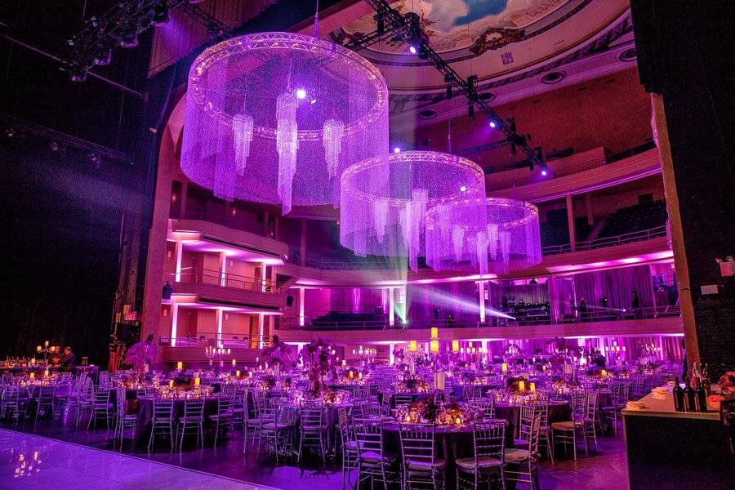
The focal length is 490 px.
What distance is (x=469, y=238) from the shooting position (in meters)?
13.3

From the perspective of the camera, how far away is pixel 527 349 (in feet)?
71.5

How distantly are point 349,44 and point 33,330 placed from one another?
1197 cm

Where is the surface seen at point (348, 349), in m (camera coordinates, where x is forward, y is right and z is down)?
(25.30, -0.98, 5.38)

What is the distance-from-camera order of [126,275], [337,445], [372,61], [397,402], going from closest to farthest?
[337,445] < [397,402] < [126,275] < [372,61]

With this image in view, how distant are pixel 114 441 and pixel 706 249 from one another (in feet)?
27.6

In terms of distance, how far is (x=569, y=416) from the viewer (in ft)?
21.6

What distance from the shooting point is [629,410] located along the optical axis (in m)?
3.78

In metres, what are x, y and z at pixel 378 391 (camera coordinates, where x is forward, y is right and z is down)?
(9.53, 0.21, 2.83)

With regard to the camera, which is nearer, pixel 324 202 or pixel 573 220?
pixel 324 202

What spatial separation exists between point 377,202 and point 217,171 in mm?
3649

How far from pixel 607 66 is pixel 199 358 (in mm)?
19705

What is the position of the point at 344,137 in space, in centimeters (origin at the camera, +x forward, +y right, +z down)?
(809, -38, -176)

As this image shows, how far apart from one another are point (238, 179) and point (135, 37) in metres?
3.34

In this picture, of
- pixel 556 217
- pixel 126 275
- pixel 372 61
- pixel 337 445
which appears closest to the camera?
pixel 337 445

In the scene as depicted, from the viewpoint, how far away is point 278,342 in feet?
28.2

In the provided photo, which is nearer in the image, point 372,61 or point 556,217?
point 372,61

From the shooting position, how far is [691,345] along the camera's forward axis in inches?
251

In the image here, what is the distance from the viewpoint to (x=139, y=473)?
5.32 meters

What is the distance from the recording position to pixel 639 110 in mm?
21266

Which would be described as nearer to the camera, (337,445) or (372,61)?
(337,445)

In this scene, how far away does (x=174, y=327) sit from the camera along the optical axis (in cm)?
1855

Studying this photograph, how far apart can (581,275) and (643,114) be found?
7.38 metres
